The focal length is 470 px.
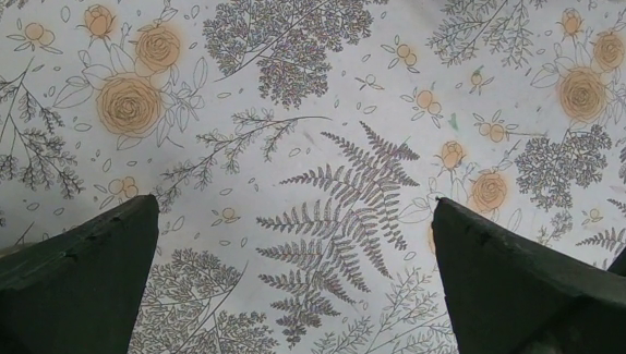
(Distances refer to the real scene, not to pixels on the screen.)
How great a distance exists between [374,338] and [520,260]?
255 millimetres

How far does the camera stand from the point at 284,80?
0.31m

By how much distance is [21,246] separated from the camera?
11.05 inches

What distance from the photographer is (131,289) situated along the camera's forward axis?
0.419 ft

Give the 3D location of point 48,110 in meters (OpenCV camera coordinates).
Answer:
(-0.163, -0.041, 0.280)

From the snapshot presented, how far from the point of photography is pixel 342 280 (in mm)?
324

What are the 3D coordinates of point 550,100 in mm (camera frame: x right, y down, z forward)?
(177, -57, 350)

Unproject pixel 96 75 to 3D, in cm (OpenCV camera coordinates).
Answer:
(-13.5, -6.3, 28.4)

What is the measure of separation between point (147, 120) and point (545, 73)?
0.940 feet

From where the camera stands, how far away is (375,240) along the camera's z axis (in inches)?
12.89

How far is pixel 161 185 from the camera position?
0.30 metres

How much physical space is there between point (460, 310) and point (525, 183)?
10.02 inches

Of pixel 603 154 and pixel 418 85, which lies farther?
pixel 603 154

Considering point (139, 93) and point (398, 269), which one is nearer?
point (139, 93)

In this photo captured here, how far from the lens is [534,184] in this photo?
35.1 cm

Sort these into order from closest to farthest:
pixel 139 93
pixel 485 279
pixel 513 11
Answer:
1. pixel 485 279
2. pixel 139 93
3. pixel 513 11

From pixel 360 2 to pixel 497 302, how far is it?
0.26m

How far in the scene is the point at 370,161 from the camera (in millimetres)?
324

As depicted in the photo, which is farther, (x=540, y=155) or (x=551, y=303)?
(x=540, y=155)

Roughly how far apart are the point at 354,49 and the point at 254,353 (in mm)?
214

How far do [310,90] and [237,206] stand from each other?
0.297ft

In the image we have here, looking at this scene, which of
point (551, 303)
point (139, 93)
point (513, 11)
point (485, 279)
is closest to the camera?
point (551, 303)

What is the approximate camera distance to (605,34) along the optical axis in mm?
357
